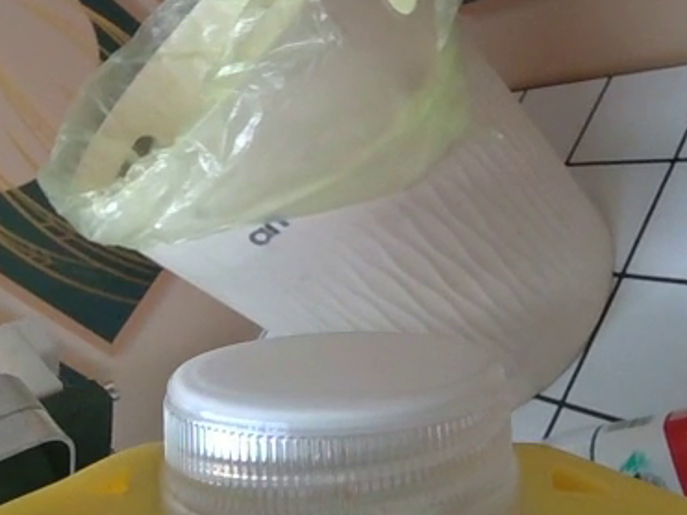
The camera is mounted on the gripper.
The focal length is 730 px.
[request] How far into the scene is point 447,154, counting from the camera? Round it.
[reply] 39cm
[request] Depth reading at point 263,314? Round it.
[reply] 45cm
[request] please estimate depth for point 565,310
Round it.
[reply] 48cm
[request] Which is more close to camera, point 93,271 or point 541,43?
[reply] point 541,43
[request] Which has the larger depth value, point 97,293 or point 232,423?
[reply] point 97,293
